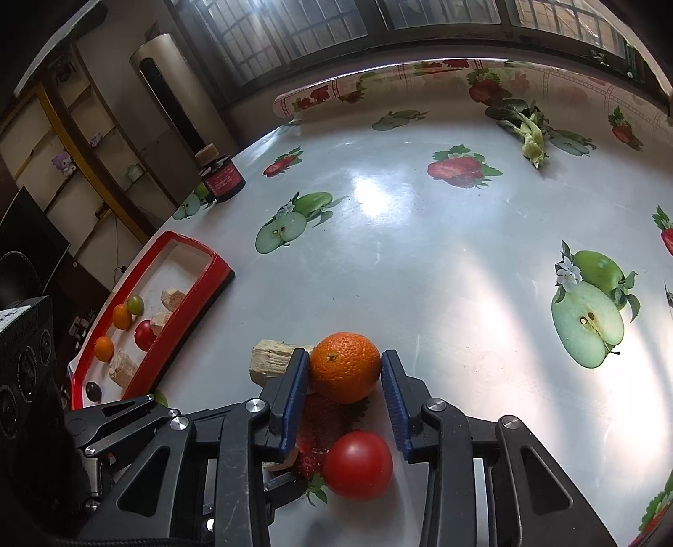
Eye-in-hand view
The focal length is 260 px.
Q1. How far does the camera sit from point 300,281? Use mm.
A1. The depth is 197 mm.

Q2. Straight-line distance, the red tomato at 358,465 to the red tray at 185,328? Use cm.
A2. About 18.8 cm, straight-line.

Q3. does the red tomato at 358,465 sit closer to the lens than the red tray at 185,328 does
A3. yes

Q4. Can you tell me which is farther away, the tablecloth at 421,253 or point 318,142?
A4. Point 318,142, by depth.

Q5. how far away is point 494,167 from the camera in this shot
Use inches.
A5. 8.0 in, roughly.

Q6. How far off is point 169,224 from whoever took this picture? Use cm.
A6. 36.8 cm.

